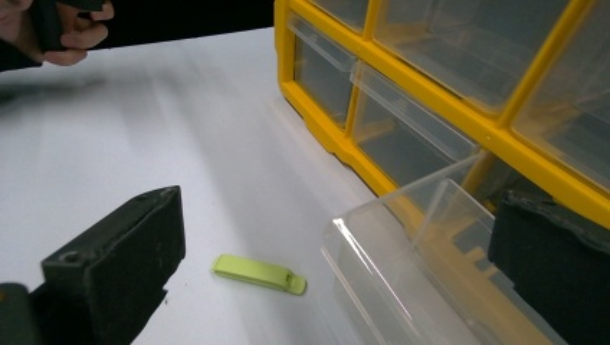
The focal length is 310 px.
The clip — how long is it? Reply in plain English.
Measured end to end, the clip is approximately 68 mm.
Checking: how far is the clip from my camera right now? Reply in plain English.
The depth of the clip is 217 mm.
